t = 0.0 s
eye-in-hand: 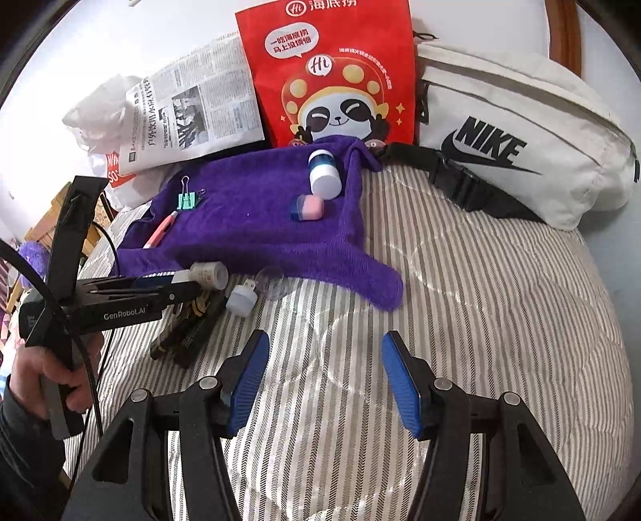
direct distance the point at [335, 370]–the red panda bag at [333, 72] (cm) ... 34.9
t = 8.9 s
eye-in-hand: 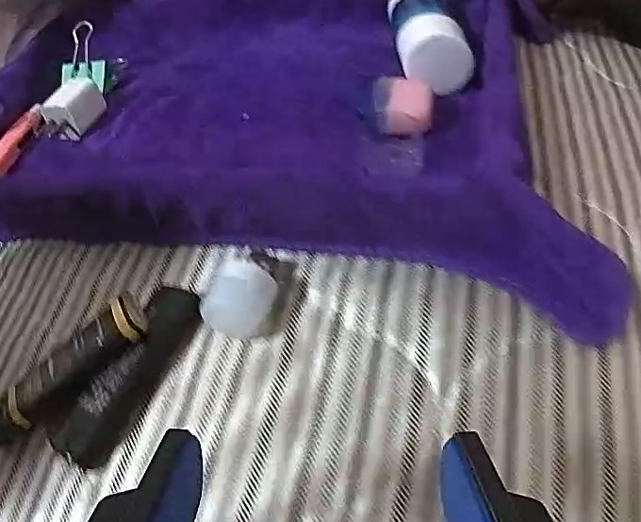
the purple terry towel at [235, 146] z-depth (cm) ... 28.7
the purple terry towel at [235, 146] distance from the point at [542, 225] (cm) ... 16.2
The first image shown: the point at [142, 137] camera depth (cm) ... 29.6
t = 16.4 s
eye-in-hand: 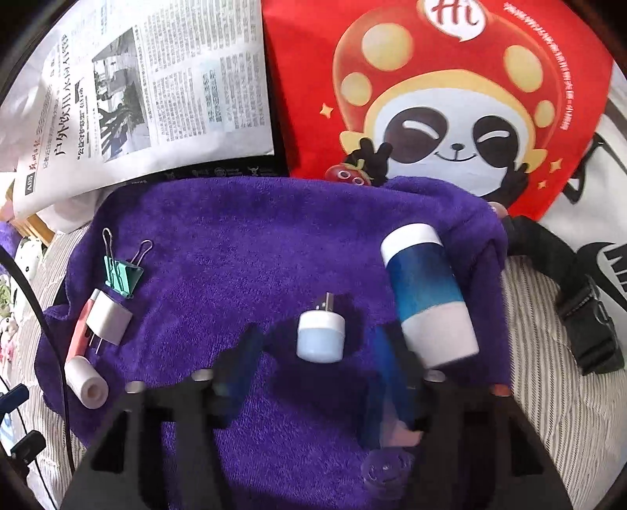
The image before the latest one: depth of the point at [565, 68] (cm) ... 30.4
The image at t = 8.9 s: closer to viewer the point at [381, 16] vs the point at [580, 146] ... point at [580, 146]
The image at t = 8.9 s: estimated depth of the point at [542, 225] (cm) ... 18.4
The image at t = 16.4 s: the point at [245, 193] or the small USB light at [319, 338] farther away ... point at [245, 193]
